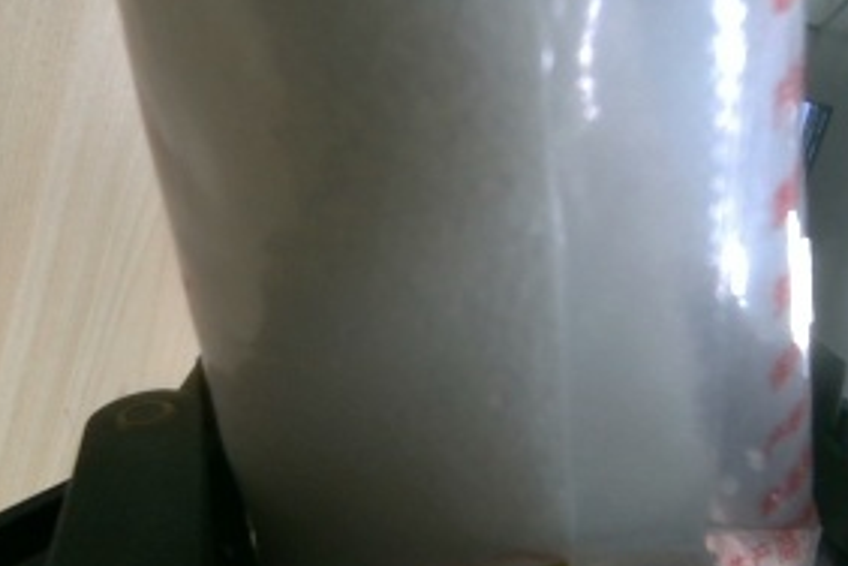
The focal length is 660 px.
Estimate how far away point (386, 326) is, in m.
0.061
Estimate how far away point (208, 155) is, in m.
0.061
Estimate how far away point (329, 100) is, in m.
0.056
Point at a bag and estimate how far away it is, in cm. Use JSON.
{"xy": [467, 218], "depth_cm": 5.8}
